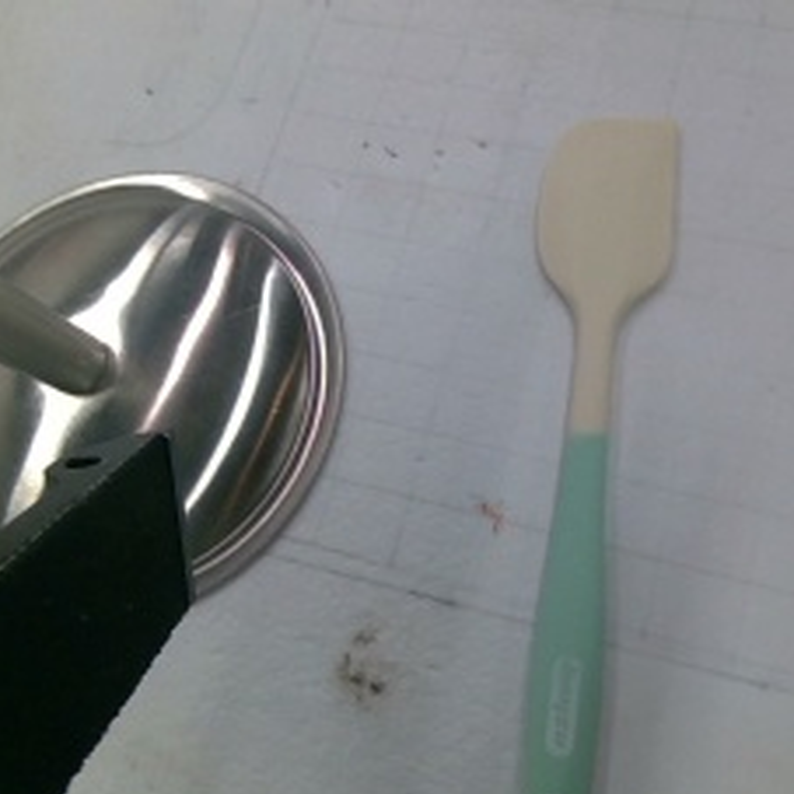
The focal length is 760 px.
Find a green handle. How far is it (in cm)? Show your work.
Position in the image: (564, 666)
Opposite edges: (538, 634), (604, 638)
Size in the image = √((604 − 538)² + (638 − 634)²) = 66 px
Real size ≈ 1.8 cm
Depth = focal length × real size / size in the image = 760 × 1.8 / 66 = 20.7 cm
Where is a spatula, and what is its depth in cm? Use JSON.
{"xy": [606, 204], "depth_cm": 23.6}
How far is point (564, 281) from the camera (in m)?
0.23
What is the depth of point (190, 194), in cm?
25.1
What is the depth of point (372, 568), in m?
0.21
